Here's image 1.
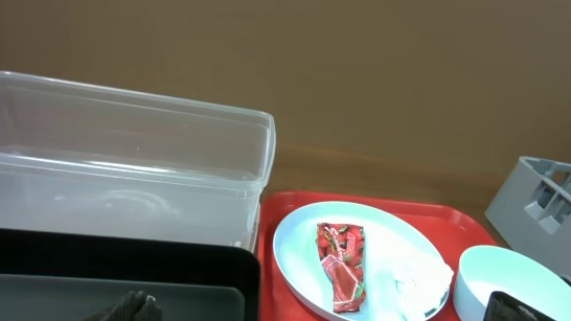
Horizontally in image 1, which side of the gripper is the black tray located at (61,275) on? left
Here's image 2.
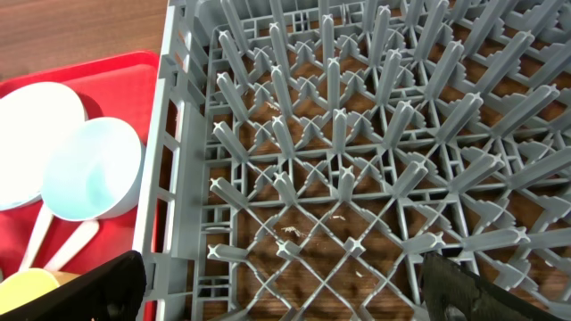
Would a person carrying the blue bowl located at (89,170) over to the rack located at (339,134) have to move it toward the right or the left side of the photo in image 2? right
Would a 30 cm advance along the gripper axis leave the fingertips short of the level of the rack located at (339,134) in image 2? No.
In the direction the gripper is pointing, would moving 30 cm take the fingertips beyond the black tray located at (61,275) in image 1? Yes.
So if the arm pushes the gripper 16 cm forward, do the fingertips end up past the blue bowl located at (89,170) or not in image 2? No.
